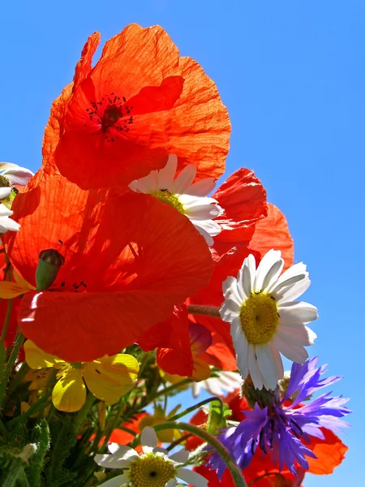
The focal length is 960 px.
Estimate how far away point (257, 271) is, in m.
0.339
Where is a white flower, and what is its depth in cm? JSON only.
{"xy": [268, 317], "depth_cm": 33.8}
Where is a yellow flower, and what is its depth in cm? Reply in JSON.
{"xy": [88, 373], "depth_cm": 32.0}
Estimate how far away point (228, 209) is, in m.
0.363
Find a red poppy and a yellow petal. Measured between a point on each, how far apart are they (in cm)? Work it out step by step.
Red poppy: at (101, 265), depth ≈ 31.0 cm
Yellow petal: at (111, 377), depth ≈ 31.9 cm
Offset across the image ≈ 3.7 cm
Depth offset = 31.9 − 31.0 = 0.9 cm
Total distance = √(offset across the image² + depth offset²) = √(3.7² + 0.9²) = 3.8 cm
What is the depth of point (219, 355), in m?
0.407
